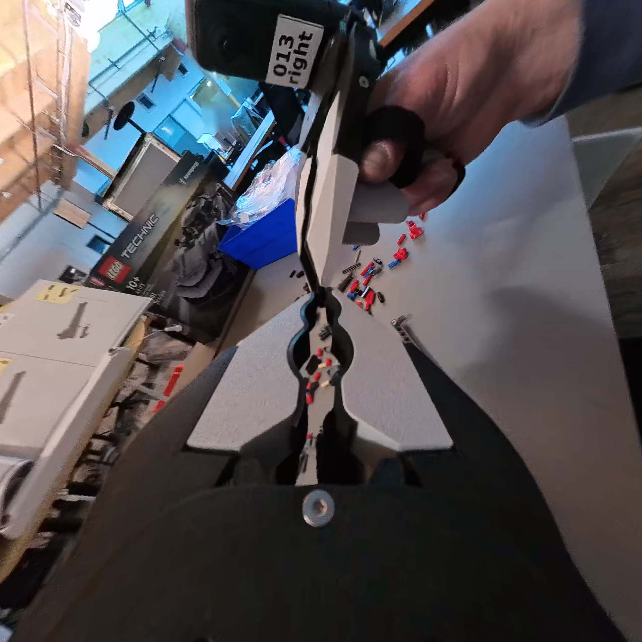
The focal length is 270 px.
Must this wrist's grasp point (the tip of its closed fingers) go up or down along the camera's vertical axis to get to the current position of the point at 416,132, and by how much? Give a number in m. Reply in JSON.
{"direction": "up", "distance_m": 0.083}

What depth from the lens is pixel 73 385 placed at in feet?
1.131

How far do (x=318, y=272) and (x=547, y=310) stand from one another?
0.178 meters

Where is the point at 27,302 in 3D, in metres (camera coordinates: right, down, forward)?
(-0.447, -0.028, 0.411)

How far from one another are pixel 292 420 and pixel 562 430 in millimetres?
182

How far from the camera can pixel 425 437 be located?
65 millimetres

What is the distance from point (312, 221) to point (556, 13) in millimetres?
172

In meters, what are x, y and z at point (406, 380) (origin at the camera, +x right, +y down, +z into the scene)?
(0.025, 0.018, 0.080)

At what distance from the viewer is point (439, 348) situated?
241mm

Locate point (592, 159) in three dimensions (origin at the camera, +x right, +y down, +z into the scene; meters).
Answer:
(0.546, -0.325, 0.542)

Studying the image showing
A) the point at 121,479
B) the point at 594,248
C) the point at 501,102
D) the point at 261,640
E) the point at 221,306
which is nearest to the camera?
the point at 261,640

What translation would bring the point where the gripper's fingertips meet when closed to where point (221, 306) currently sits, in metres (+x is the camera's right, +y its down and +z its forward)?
(-0.237, -0.020, 0.491)

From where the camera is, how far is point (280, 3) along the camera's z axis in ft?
0.491

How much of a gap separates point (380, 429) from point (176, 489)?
0.046 meters

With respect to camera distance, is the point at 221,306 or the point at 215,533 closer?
the point at 215,533

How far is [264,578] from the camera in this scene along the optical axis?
4.1 cm

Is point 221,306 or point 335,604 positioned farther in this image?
point 221,306

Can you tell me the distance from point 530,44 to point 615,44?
0.043 m

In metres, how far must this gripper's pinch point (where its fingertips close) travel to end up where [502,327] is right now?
0.158

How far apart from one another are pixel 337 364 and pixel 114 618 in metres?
0.281

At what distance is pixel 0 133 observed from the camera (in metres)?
4.000

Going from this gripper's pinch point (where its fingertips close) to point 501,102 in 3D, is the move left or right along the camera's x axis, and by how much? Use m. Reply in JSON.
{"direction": "right", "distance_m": 0.114}

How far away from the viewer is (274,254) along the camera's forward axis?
596mm

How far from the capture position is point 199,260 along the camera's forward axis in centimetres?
62.2

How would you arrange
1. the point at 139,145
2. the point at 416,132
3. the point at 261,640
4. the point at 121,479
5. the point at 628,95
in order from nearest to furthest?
1. the point at 261,640
2. the point at 121,479
3. the point at 416,132
4. the point at 139,145
5. the point at 628,95

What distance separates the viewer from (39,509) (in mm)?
292

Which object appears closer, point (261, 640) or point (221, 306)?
point (261, 640)
